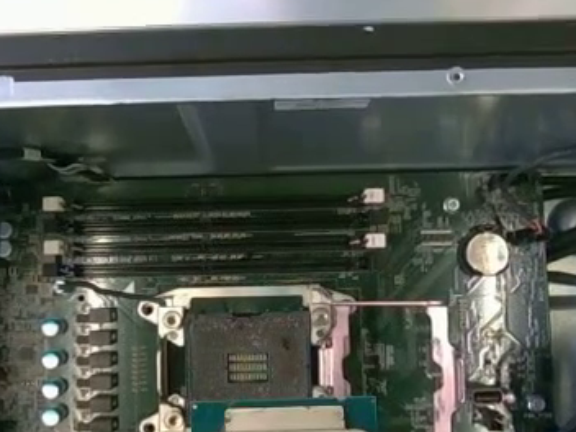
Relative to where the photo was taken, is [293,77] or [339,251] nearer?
[293,77]

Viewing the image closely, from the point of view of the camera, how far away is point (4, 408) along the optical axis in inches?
11.64

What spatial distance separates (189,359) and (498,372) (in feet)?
0.477

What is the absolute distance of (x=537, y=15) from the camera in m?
0.348

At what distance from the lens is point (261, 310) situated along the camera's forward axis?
1.002ft

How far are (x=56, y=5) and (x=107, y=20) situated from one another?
0.093ft

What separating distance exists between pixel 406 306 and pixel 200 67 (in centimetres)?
18.3

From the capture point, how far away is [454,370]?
12.09 inches

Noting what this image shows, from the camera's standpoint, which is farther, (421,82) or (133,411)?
(133,411)

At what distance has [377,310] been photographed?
0.309 metres

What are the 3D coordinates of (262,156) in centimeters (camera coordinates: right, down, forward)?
(-1.1, -2.6, 28.2)

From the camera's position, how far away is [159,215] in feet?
1.014

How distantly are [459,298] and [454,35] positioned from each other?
0.560 feet

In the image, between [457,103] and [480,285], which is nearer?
[457,103]

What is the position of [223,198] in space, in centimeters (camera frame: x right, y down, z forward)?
(-3.1, -0.8, 31.1)

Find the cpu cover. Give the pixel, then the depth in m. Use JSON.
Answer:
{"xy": [406, 383], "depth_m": 0.306}

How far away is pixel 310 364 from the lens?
11.84 inches

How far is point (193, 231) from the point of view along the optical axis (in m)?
0.309
